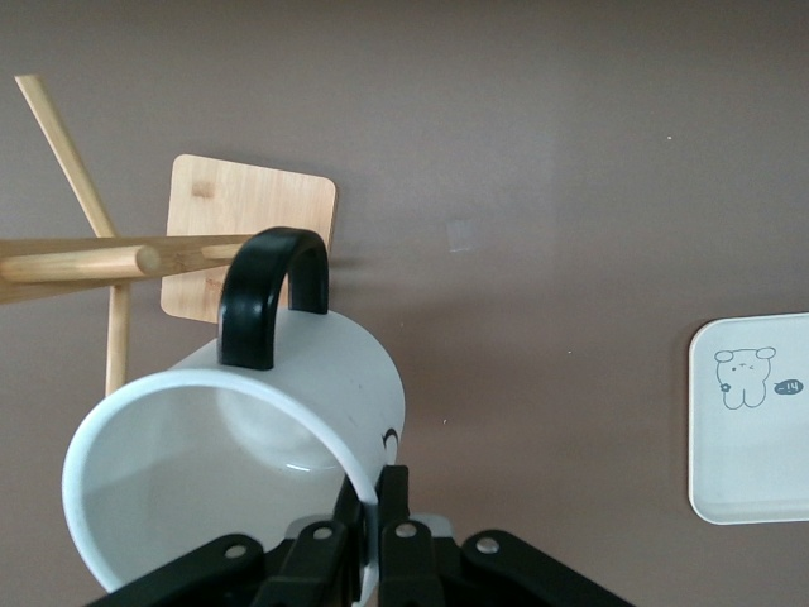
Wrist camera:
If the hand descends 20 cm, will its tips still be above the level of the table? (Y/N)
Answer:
Y
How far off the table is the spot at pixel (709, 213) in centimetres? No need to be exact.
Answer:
Its height is 0 cm.
